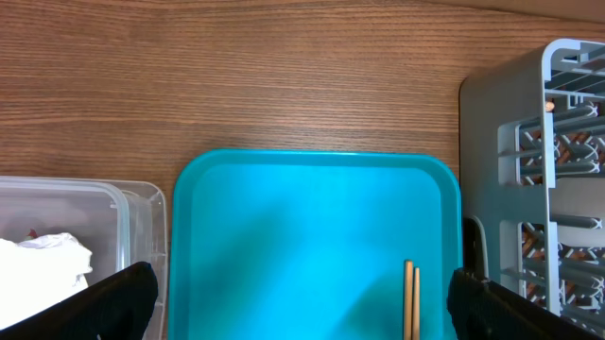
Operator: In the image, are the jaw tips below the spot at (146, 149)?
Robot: yes
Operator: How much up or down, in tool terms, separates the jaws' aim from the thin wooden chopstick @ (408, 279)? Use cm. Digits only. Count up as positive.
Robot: -17.9
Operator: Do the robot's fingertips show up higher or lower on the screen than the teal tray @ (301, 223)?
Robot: lower
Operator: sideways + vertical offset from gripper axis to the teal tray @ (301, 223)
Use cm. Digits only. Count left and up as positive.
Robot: 0.2, -11.9
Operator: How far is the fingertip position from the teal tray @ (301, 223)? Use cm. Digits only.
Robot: 22.7
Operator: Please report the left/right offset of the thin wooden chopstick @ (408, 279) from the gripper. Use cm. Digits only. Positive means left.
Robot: -11.4
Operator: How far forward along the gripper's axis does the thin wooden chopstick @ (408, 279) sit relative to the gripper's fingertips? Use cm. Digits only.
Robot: 17.5
